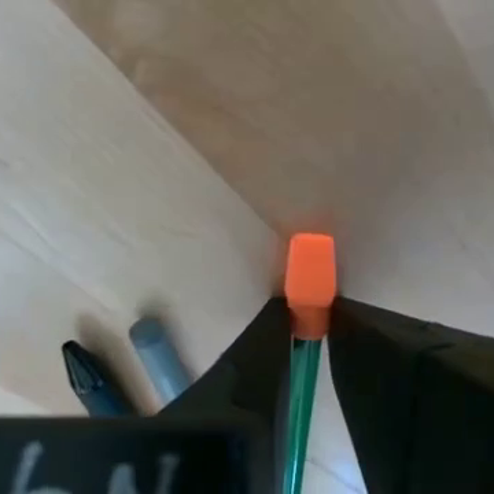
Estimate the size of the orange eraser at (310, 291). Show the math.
Real size ≈ 2.3 cm
Opposite edges: (310, 233), (310, 338)
Size in pixels = 338 - 233 = 105 px
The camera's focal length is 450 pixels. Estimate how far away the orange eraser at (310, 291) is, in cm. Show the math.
Distance from the camera = focal length × real size / size in pixels = 450 × 2.3 / 105 = 9.9 cm
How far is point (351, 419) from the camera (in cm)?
8.6
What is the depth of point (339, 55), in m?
0.078
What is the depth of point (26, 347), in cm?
11.8
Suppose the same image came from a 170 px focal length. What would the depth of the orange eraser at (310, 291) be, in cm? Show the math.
Distance from the camera = focal length × real size / size in pixels = 170 × 2.3 / 105 = 3.7 cm
